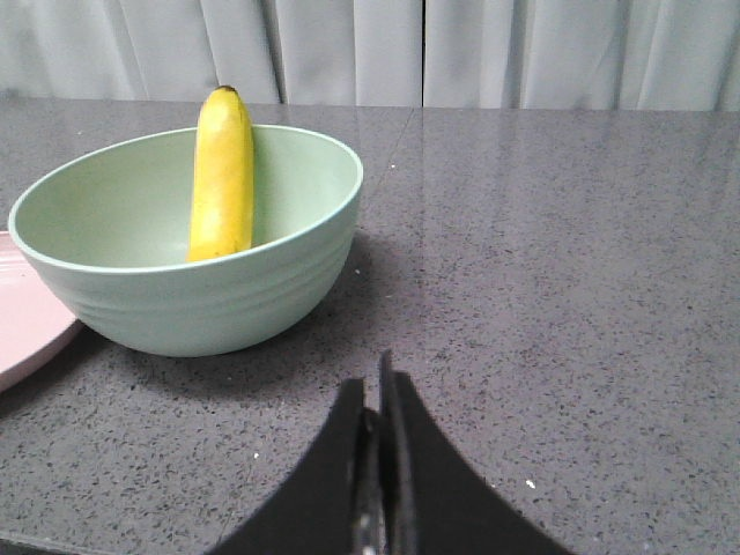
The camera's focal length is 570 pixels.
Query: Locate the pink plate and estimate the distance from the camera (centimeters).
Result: column 24, row 324, 37.8 centimetres
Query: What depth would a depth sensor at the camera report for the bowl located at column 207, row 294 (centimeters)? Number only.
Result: 26.8
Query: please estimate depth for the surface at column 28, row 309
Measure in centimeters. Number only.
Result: 39.4
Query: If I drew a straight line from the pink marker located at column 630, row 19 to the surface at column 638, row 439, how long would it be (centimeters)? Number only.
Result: not in view
